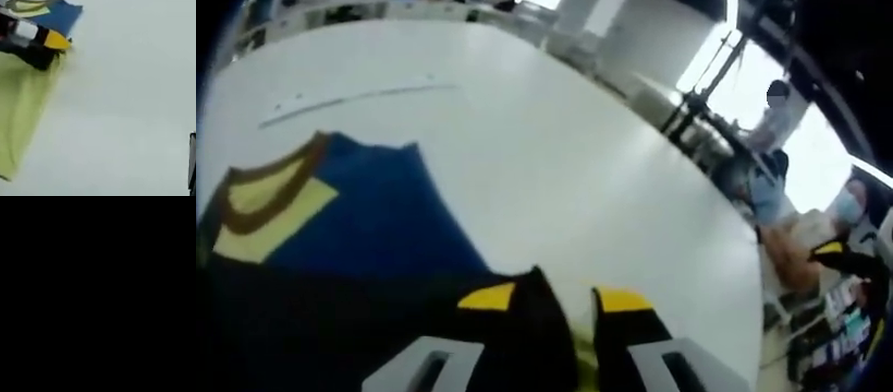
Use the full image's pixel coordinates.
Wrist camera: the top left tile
**Question:** please estimate depth for the white table at (182, 62)
(in m) Leave out the unit.
**Answer:** 0.340

**Question:** The spot at (87, 170) or the spot at (132, 120), which one's closer?
**Answer:** spot at (87, 170)

**Question:** What's the range from the camera to the spot at (172, 16)? (in m) Leave out the unit.
**Answer:** 0.425

**Question:** How far away from the viewer does the spot at (88, 162) sit? (in m) Leave out the unit.
**Answer:** 0.254

**Question:** Straight-line distance, the spot at (140, 116) to the white table at (182, 62)? (in m) Leave out the unit.
**Answer:** 0.127

**Question:** Which one's further back, the spot at (135, 117) or the spot at (127, 166)?
**Answer:** spot at (135, 117)

**Question:** For this image, determine the depth of the spot at (140, 116). (in m) Leave out the unit.
**Answer:** 0.287

